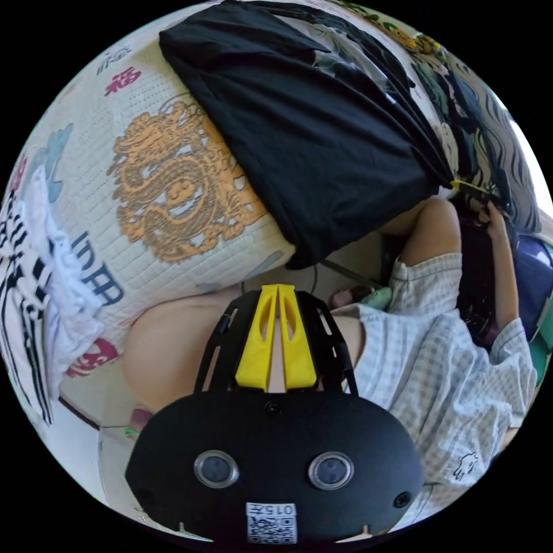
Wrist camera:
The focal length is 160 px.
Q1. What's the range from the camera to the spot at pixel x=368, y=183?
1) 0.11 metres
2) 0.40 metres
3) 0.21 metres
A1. 3

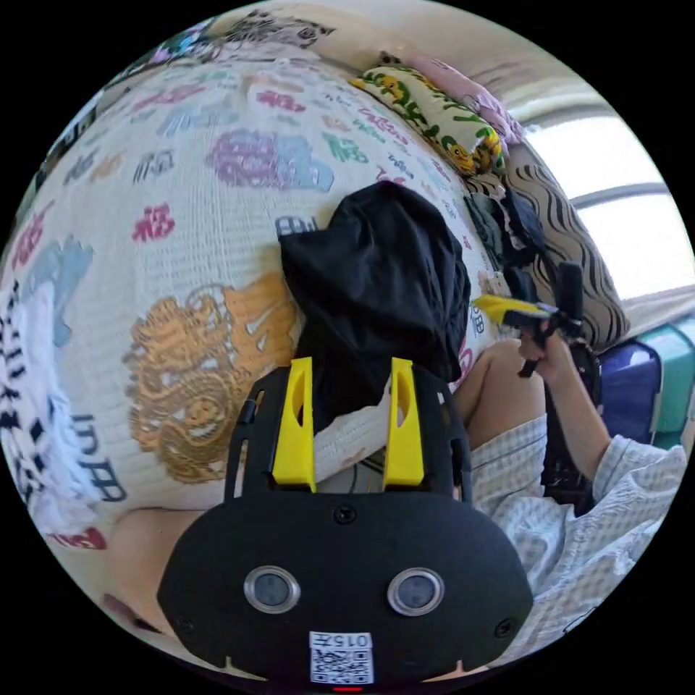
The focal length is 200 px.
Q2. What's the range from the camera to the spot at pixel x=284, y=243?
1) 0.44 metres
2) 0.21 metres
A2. 2

